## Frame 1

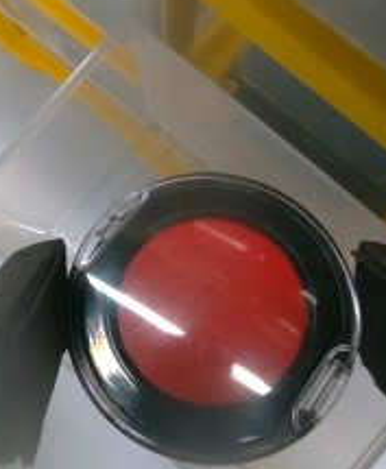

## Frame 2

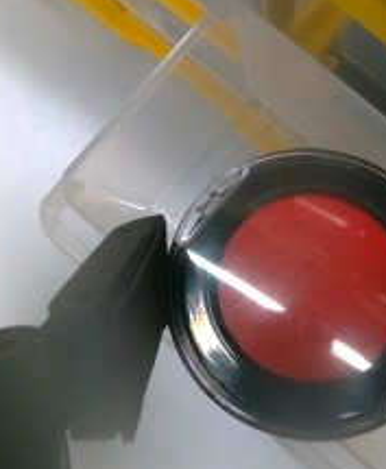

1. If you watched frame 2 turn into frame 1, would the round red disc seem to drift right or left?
Left
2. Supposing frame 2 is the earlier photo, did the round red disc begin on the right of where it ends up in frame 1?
Yes
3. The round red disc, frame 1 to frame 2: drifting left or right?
Right
